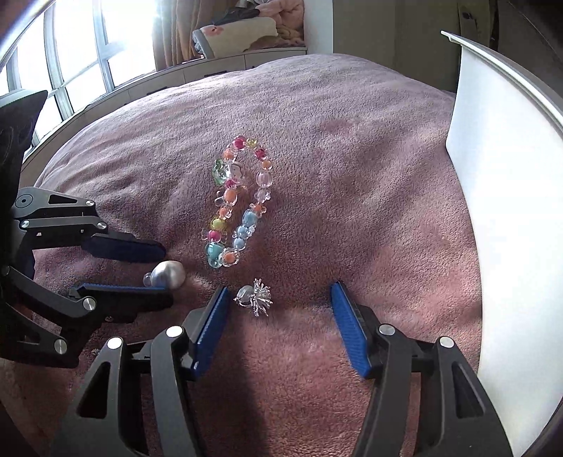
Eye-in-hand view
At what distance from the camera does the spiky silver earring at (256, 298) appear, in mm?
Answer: Approx. 100 mm
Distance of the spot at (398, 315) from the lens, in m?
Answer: Approx. 0.089 m
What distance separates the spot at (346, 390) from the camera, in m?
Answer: Approx. 0.069 m
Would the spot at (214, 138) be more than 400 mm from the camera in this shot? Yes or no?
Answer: No
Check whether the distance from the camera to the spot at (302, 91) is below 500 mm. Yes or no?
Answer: Yes
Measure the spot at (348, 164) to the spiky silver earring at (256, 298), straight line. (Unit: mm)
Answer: Approx. 110 mm
